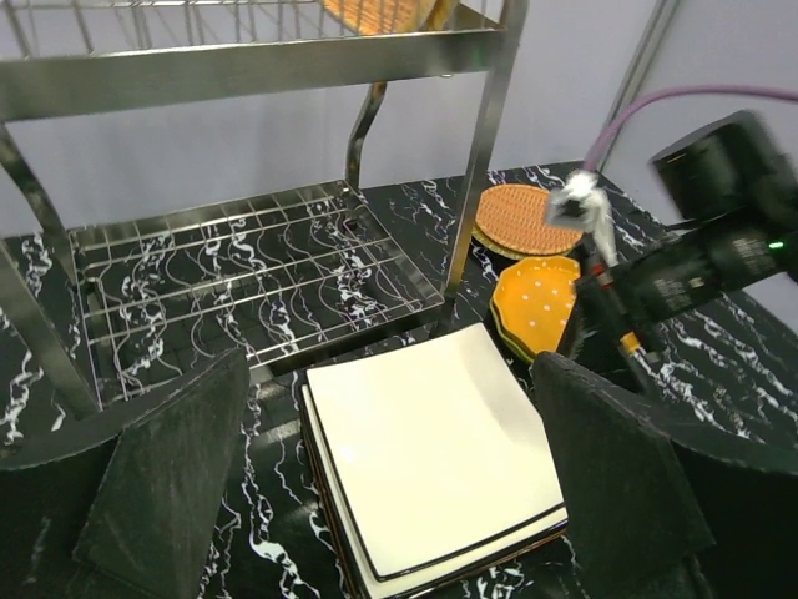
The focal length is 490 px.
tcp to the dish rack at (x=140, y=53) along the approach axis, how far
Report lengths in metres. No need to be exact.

0.19 m

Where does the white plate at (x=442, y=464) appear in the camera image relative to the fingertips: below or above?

below

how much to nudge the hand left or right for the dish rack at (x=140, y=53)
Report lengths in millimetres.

left: 139 mm

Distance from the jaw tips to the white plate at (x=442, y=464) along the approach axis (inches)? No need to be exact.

4 in

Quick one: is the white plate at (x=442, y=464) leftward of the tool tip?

no

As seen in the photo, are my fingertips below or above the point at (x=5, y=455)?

above

